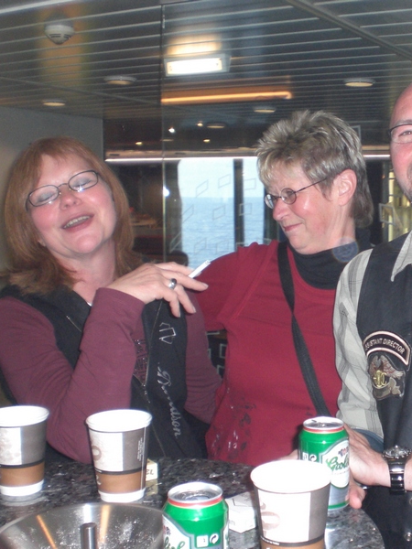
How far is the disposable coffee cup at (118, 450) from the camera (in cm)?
110.3
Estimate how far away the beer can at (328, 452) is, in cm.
107.3
